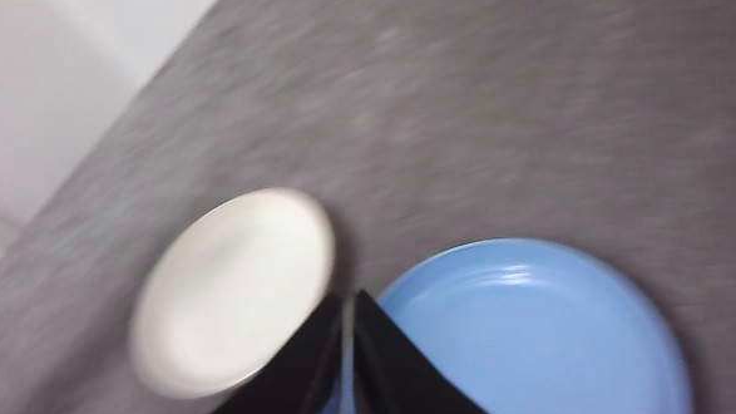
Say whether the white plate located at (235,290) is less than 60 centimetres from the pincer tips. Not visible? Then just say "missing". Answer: Yep
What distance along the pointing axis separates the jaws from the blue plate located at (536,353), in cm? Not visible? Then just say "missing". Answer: 18.8 centimetres
